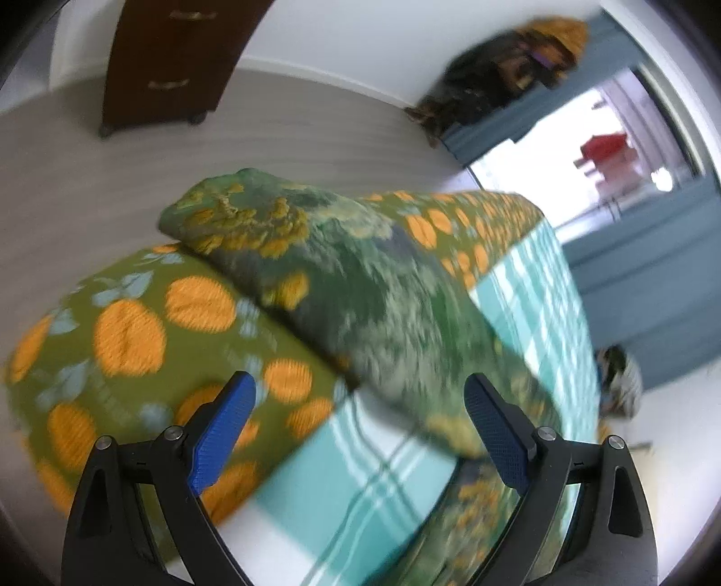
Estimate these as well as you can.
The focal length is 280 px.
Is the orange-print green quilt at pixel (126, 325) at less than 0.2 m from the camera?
yep

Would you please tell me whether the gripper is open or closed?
It is open.

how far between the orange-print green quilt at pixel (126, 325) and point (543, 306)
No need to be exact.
roughly 0.77 m

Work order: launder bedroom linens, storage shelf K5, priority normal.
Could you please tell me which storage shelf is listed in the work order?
Shelf K5.

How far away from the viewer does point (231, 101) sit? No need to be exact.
roughly 0.83 m

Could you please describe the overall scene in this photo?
The view looks across a bed with a teal and white plaid sheet and green fabric, some of it with an orange print and some with a leafy, floral pattern. Beyond it are a grey floor, a dark brown drawer unit, and a bright window with blue-grey curtains. Dark clothing or bags appear to hang near the curtain.

